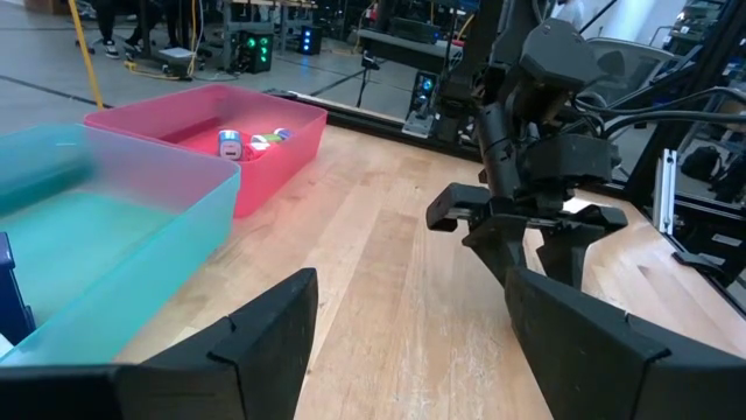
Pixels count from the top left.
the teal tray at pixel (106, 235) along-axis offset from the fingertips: 0.21m.
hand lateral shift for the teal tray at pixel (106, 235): 0.25m to the left.
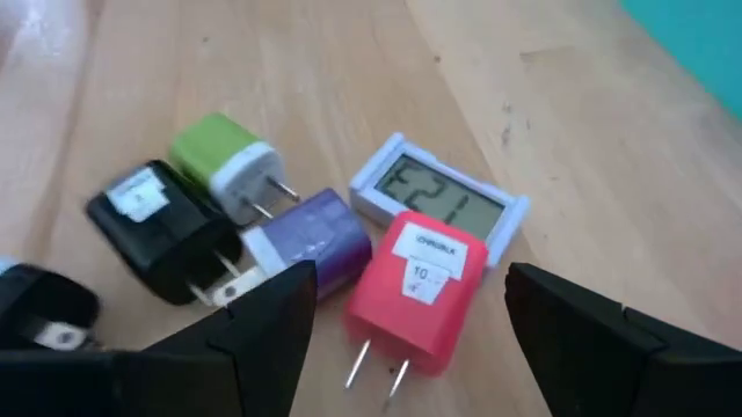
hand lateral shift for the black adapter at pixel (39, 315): 0.11m to the left.
